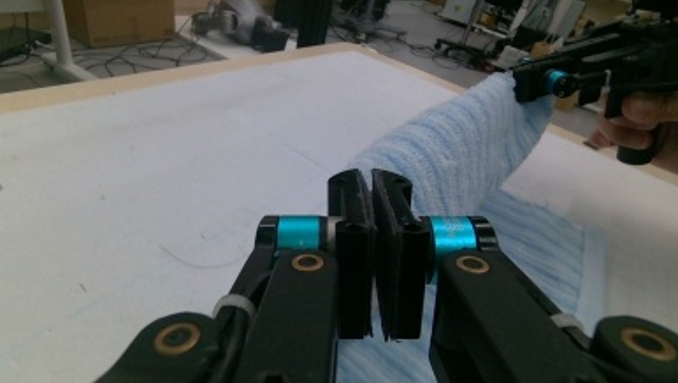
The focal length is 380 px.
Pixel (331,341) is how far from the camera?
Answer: Depth: 5.2 cm.
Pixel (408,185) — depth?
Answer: Roughly 10.2 cm from the viewpoint.
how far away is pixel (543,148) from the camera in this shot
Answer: I'd estimate 45.6 cm.
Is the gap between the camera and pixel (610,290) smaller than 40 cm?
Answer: yes
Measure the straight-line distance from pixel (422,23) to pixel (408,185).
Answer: Close to 453.8 cm.
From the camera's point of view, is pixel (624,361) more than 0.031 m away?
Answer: yes
